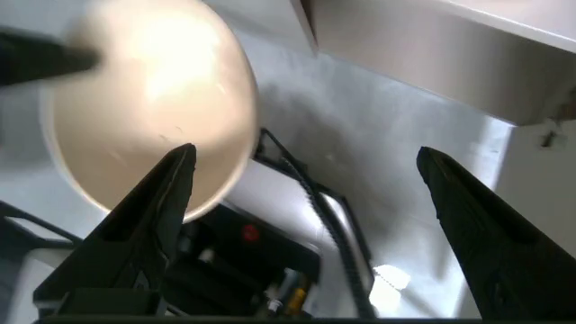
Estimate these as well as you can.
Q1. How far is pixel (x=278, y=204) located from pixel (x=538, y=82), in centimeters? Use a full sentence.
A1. Between pixel (x=278, y=204) and pixel (x=538, y=82), the distance is 47.7 centimeters.

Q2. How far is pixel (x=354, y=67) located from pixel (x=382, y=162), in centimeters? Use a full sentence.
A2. Between pixel (x=354, y=67) and pixel (x=382, y=162), the distance is 23.3 centimeters.

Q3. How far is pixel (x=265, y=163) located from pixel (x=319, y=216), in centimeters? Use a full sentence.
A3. Between pixel (x=265, y=163) and pixel (x=319, y=216), the distance is 12.7 centimeters.

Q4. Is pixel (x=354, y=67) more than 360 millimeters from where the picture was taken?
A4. Yes

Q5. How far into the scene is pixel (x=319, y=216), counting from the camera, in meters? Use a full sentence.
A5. The estimated depth of pixel (x=319, y=216) from the camera is 0.467 meters.

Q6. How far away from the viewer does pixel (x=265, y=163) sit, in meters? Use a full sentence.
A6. The depth of pixel (x=265, y=163) is 0.503 meters.

